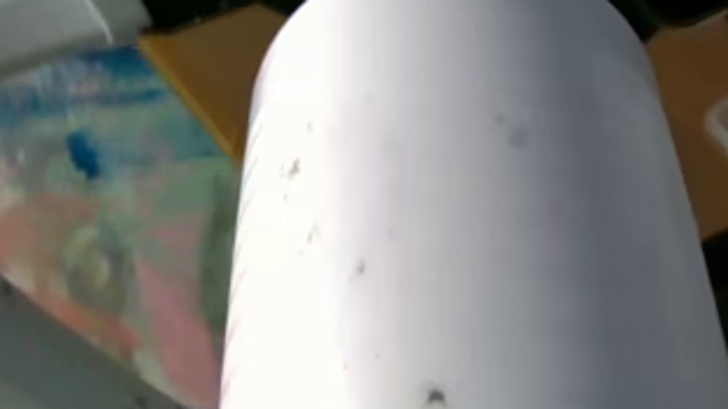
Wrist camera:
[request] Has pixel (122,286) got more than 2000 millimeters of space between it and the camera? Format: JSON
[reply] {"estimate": false}
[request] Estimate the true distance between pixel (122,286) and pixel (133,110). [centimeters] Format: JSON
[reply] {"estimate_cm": 29.5}
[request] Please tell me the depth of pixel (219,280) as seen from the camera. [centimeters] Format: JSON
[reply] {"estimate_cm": 123.6}
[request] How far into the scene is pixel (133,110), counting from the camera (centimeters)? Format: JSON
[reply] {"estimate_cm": 111.9}
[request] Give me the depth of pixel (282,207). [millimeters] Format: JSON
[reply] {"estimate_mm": 93}
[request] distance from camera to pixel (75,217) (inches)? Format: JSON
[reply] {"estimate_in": 47.1}
